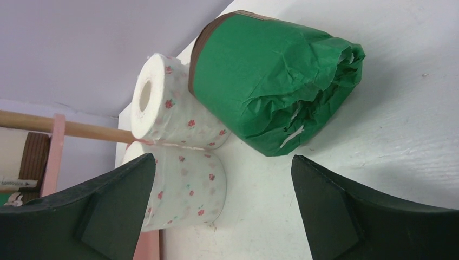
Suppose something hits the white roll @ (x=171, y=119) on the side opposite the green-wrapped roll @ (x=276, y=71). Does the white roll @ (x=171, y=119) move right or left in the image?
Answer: right
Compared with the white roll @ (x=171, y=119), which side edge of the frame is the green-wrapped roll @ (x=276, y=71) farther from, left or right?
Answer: left
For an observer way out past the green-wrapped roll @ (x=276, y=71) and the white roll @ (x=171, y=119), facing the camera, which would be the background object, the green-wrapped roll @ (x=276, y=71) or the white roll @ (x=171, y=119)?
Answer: the green-wrapped roll
